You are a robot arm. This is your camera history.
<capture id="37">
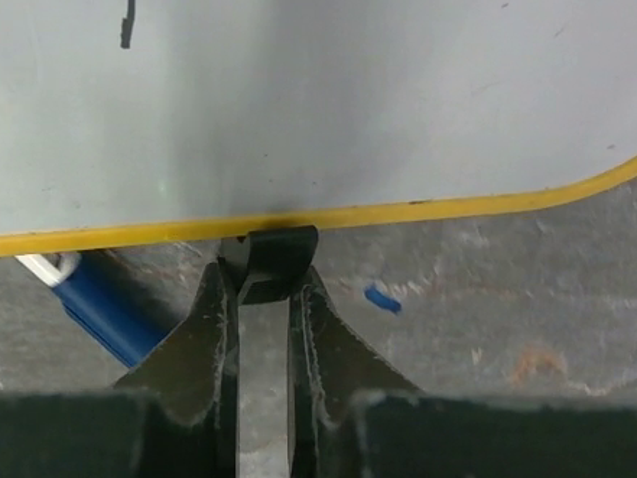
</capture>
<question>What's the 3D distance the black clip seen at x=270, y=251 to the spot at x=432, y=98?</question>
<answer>0.051 m</answer>
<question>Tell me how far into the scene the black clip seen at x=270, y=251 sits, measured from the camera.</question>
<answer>0.137 m</answer>
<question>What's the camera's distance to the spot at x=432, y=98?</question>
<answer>0.143 m</answer>
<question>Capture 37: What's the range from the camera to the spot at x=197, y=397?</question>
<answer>0.073 m</answer>
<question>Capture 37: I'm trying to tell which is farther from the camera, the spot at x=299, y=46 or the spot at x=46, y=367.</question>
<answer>The spot at x=46, y=367</answer>
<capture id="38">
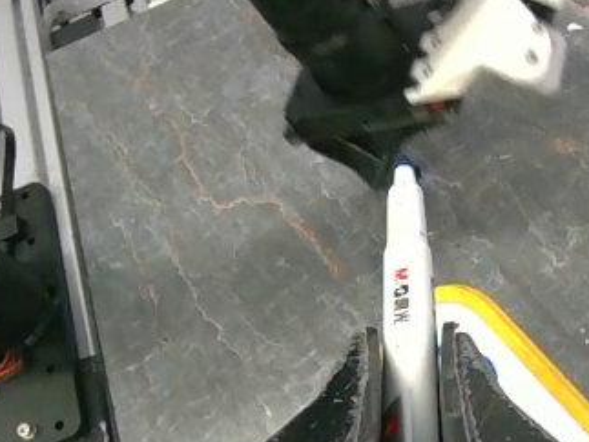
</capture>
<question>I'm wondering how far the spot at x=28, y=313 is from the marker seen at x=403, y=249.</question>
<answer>0.425 m</answer>
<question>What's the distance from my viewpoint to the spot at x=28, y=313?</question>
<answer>0.534 m</answer>
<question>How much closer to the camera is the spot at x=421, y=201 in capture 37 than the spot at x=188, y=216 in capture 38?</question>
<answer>0.405 m</answer>
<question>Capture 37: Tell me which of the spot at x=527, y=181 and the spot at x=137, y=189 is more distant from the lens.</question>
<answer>The spot at x=527, y=181</answer>
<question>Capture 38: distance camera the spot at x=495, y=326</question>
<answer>0.255 m</answer>
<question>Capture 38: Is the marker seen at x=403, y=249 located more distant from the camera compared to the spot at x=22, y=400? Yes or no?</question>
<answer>No</answer>
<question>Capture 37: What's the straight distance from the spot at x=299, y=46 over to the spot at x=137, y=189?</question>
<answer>0.049 m</answer>
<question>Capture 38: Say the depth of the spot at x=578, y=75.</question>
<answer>0.517 m</answer>
